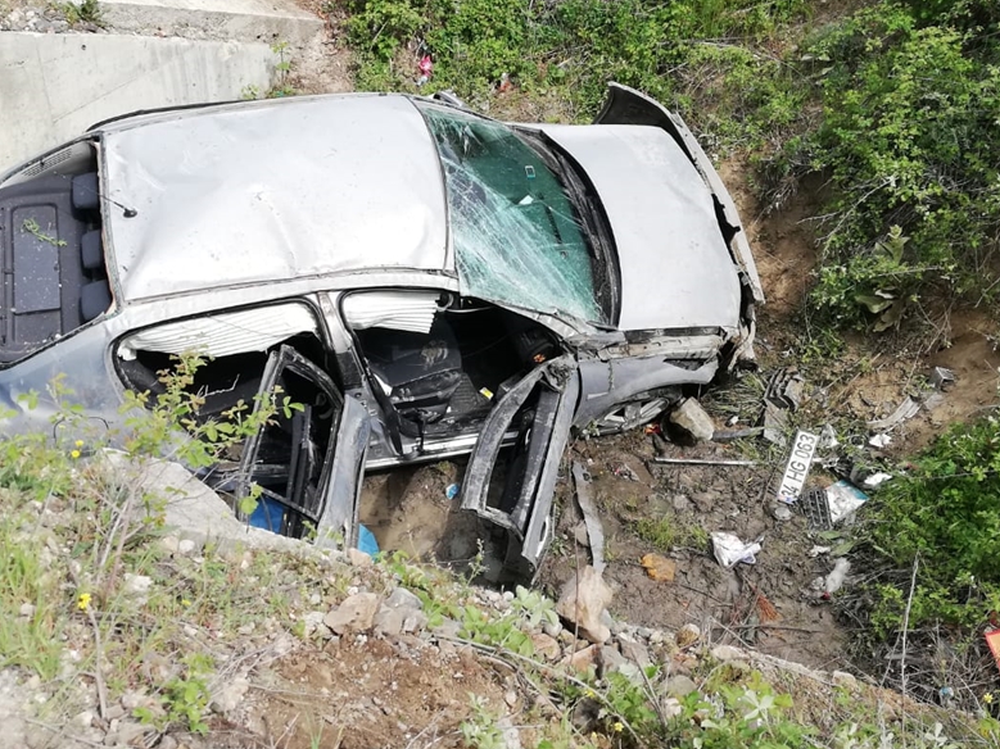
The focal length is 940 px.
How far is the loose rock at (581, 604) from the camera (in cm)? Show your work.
Edges: (590, 565), (591, 642)
True size ≈ 30.9 cm
Apparent size = sqrt((591 - 590)^2 + (642 - 565)^2) = 77 px
Depth = focal length * true size / apparent size = 940 * 30.9 / 77 = 377.2 cm
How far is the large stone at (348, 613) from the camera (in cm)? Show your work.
Edges: (323, 618), (375, 617)
True size ≈ 17.4 cm
Apparent size = sqrt((375 - 323)^2 + (618 - 617)^2) = 52 px
Depth = focal length * true size / apparent size = 940 * 17.4 / 52 = 314.5 cm
